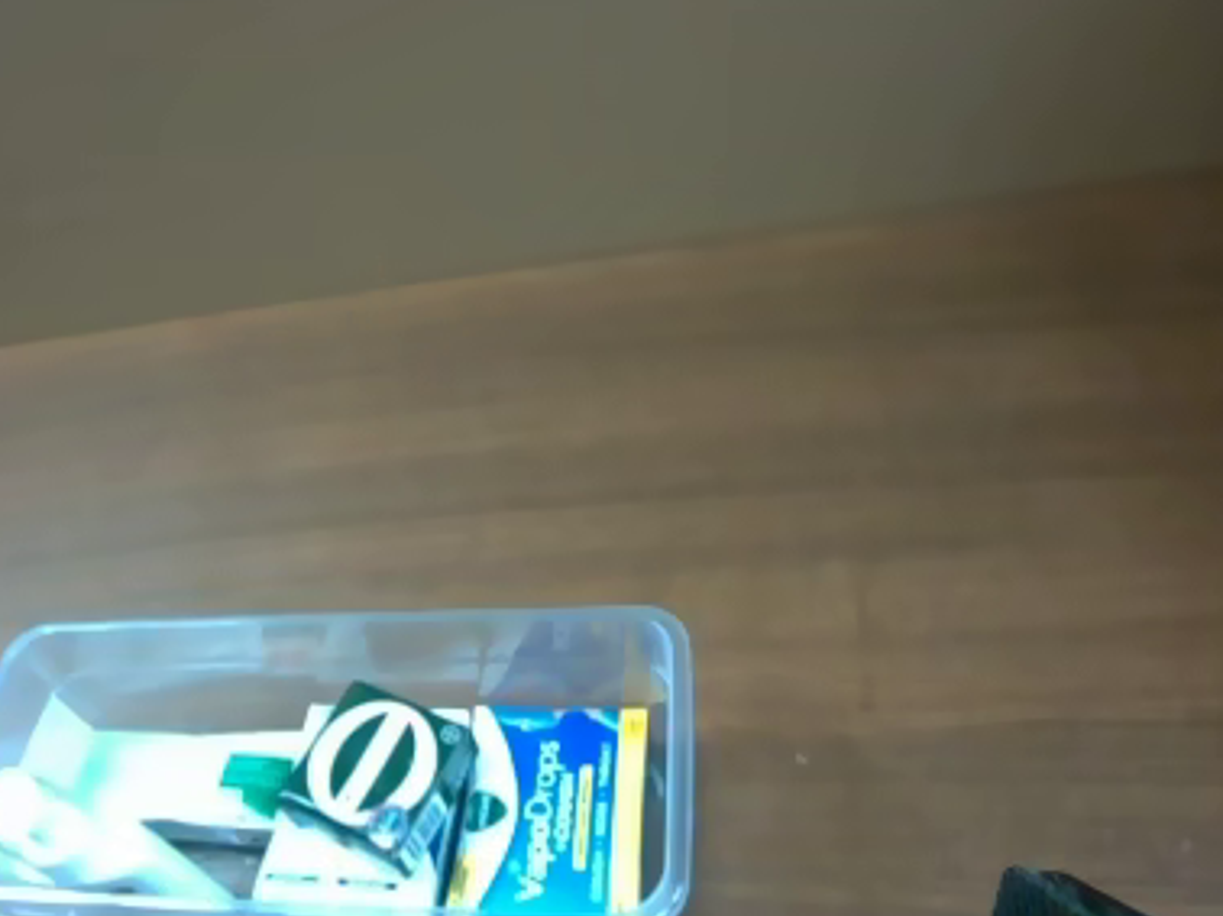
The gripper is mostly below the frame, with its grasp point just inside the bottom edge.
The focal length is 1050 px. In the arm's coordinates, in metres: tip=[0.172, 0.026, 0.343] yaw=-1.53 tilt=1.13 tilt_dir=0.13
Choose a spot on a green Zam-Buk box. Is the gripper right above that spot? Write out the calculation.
Green Zam-Buk box: at (380, 775)
Spot straight below the gripper: below the picture
Error right in the picture ~ -0.112 m
Error up in the picture ~ 0.166 m
Picture right, in the arm's axes = (cos(yaw), sin(yaw)) = (cos(-1.53), sin(-1.53)) = (0.041, -0.999)
Picture up, in the arm's axes = (-sin(yaw), cos(yaw)) = (0.999, 0.041)
Move = error right * picture right + error up * picture up = -0.112 * (0.041, -0.999) + 0.166 * (0.999, 0.041) = (0.161, 0.119) m
Goal = tip + move = (0.172, 0.026) + (0.161, 0.119) = (0.333, 0.145) m
Length of the move = sqrt(0.161**2 + 0.119**2) = 0.200 m
Lined up (within 0.02 m)? 0.200 >= 0.02, so no
